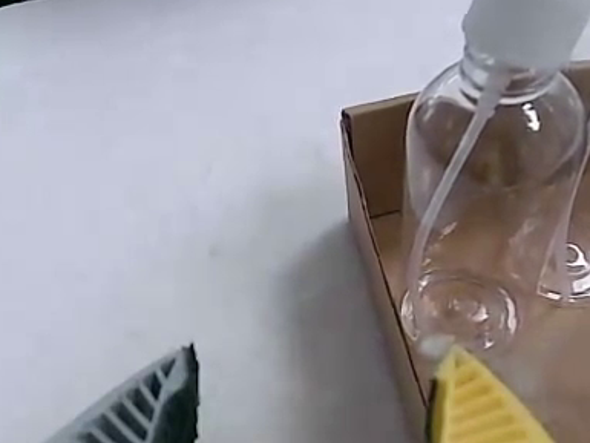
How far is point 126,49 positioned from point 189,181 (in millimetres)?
112

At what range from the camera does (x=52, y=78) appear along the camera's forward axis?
14.04 inches

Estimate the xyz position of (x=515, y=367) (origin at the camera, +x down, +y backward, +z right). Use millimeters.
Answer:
(46, -221, 69)

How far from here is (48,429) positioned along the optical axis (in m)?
0.220

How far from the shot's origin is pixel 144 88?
343mm

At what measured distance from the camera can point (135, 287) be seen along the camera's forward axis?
25.8cm

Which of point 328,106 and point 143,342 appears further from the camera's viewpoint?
point 328,106

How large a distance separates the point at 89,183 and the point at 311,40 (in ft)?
0.443

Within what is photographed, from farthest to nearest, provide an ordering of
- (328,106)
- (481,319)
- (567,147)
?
(328,106) > (481,319) > (567,147)

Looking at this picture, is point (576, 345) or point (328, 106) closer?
point (576, 345)

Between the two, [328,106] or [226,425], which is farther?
[328,106]

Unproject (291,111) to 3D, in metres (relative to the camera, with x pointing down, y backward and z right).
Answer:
(-0.050, -0.320, -0.002)

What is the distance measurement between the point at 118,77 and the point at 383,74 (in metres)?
0.132

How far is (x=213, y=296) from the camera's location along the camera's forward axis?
0.251 meters

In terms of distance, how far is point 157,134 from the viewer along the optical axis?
31.8 cm

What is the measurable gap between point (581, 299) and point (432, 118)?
94 millimetres

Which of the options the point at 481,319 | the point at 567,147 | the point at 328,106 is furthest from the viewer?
the point at 328,106

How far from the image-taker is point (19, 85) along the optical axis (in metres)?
0.356

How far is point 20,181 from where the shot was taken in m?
0.305

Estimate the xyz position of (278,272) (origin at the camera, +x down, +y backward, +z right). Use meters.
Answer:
(0.019, -0.256, -0.006)

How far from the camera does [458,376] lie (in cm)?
11.5

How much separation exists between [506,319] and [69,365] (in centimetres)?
14.9

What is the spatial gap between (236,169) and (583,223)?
0.136 meters
